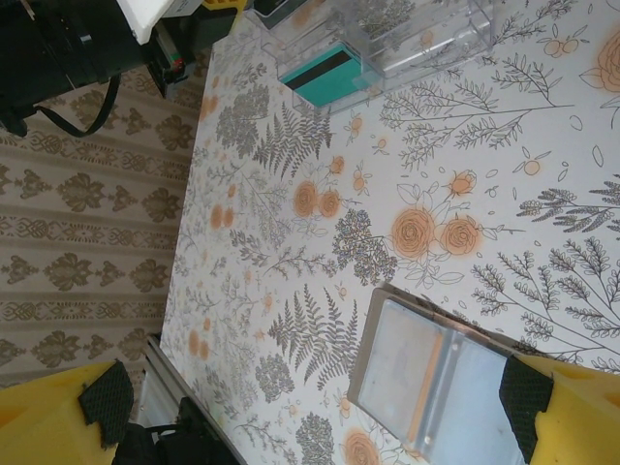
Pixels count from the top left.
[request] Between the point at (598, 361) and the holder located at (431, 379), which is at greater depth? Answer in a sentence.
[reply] The holder located at (431, 379) is deeper.
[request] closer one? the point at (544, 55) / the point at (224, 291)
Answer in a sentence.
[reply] It's the point at (544, 55).
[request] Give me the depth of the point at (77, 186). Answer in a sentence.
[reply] It's roughly 64.0 centimetres from the lens.
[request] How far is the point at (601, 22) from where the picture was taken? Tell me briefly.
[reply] Estimated at 22.0 centimetres.
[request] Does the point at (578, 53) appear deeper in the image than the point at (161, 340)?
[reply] Nope
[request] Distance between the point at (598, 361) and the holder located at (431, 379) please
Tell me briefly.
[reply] roughly 10.1 centimetres
